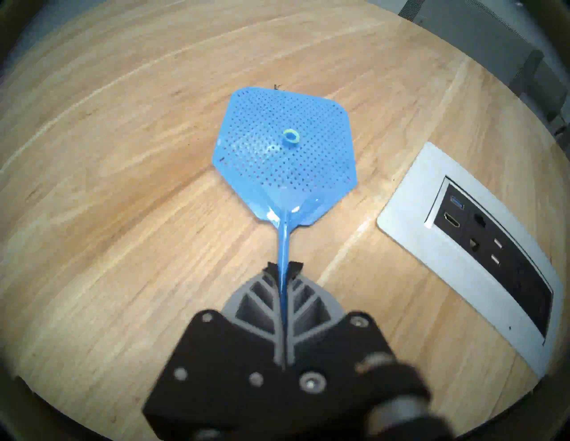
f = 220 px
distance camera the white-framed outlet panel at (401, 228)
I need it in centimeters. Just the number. 14.5
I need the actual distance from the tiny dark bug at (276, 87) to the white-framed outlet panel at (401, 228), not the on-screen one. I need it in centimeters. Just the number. 16.6
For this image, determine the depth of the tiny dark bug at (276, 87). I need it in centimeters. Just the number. 19.7
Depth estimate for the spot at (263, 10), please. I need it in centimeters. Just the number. 29.8
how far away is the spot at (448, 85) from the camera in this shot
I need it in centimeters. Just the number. 26.9
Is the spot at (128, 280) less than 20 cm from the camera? Yes
